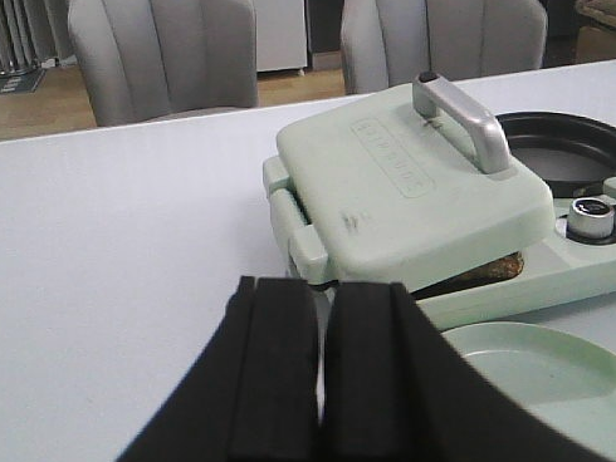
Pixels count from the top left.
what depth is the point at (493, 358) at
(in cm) 46 cm
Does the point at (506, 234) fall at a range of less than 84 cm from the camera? yes
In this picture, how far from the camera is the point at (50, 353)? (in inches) 20 in
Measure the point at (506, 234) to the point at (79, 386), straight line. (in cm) 33 cm
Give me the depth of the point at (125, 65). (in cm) 165 cm
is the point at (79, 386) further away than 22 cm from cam yes
